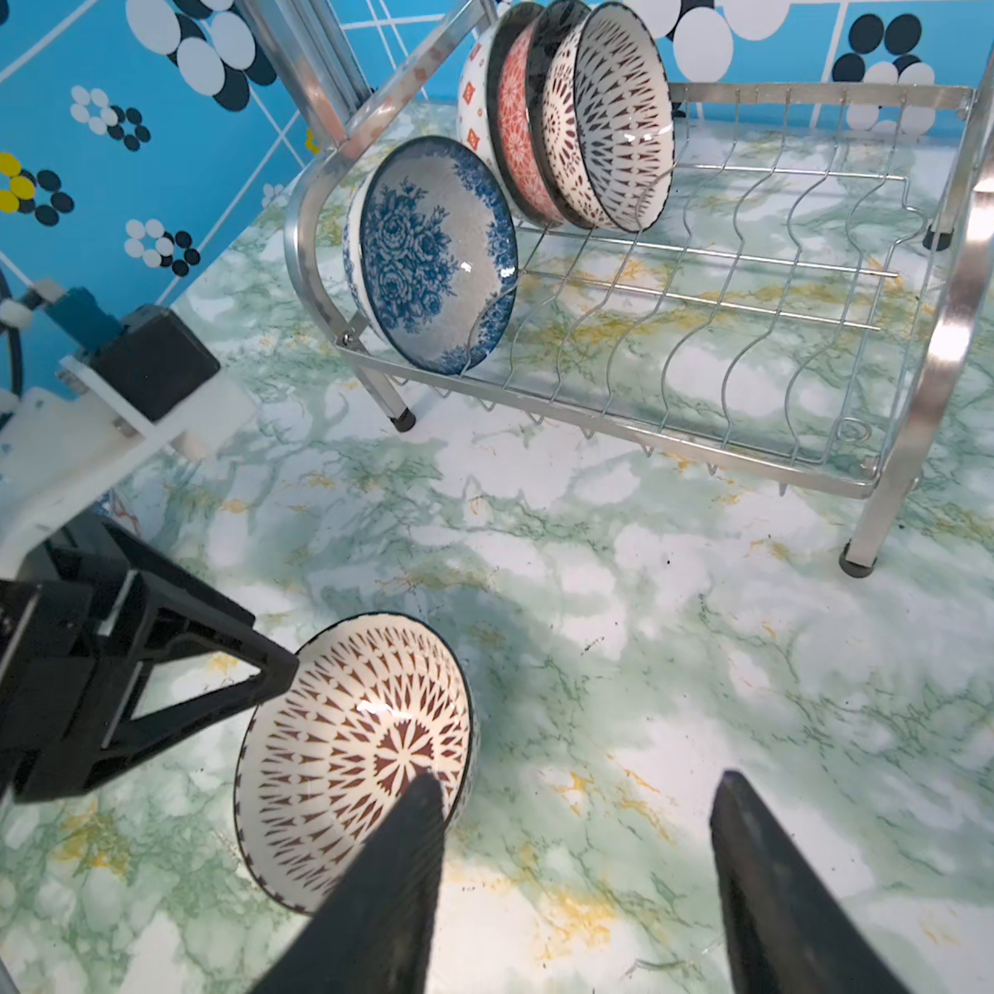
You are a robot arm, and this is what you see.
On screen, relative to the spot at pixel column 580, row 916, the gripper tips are higher.
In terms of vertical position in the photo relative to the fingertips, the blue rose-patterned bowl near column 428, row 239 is further up.
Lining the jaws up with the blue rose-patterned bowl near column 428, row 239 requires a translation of 88 mm to the left and 62 mm up.
